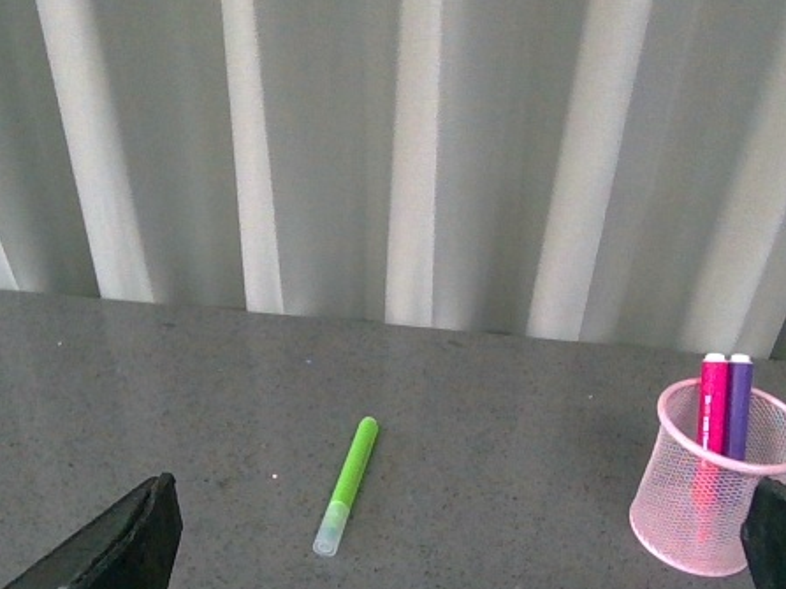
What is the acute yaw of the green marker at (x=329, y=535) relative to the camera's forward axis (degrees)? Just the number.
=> 11
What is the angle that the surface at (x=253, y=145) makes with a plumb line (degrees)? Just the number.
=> 6
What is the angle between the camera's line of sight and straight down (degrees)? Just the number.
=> 64
